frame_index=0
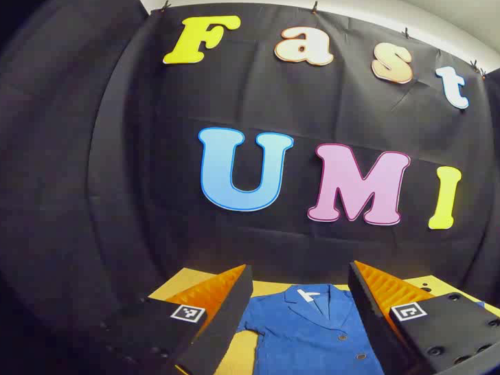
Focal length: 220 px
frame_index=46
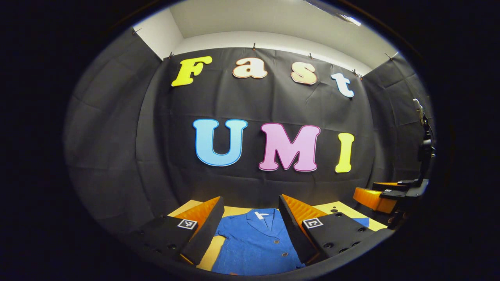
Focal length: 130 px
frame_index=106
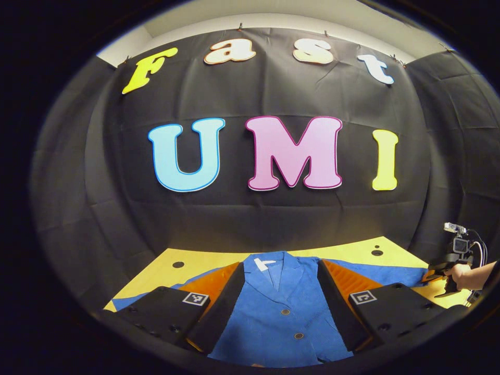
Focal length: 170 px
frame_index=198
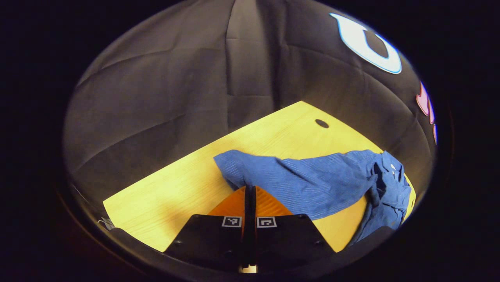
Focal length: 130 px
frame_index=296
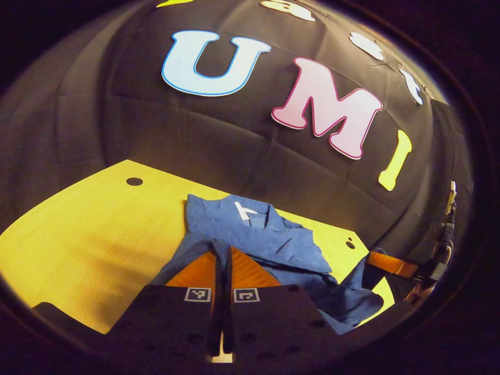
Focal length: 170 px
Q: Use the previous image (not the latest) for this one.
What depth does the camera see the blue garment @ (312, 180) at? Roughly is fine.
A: Estimated at 19 cm.
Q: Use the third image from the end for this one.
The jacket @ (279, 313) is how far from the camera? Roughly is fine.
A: Depth: 32 cm.
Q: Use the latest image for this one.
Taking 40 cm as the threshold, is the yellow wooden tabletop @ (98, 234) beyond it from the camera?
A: No.
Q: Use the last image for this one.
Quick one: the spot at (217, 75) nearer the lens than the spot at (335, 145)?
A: Yes.
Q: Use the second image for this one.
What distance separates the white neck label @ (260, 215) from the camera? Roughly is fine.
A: 65 cm from the camera.
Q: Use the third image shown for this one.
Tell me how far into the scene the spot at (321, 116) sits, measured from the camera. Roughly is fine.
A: The depth is 53 cm.
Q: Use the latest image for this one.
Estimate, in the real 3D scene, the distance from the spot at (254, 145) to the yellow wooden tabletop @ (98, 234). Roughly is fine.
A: The distance is about 49 cm.
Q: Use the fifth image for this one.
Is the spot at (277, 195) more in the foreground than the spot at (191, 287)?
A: No.
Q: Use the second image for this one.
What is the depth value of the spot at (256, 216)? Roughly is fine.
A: It's 62 cm away.
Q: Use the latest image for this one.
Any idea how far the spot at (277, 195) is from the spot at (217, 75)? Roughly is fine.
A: I'd say 50 cm.
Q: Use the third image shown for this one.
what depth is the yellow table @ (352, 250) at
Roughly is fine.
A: 58 cm from the camera.
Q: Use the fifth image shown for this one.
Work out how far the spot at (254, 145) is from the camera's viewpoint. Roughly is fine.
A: It's 51 cm away.
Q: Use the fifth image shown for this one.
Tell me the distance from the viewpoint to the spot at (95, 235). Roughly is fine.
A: I'd estimate 20 cm.
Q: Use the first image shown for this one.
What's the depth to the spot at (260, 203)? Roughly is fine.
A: 77 cm from the camera.
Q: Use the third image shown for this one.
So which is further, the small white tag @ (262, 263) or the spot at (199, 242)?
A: I'd go with the spot at (199, 242).
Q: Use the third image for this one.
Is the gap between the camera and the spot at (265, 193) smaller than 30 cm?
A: No.
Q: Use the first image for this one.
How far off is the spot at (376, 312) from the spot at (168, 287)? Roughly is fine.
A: I'd say 75 cm.
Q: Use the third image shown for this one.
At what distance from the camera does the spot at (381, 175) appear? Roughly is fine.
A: 54 cm, roughly.
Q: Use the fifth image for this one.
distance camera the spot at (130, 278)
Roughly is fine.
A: Approximately 17 cm.
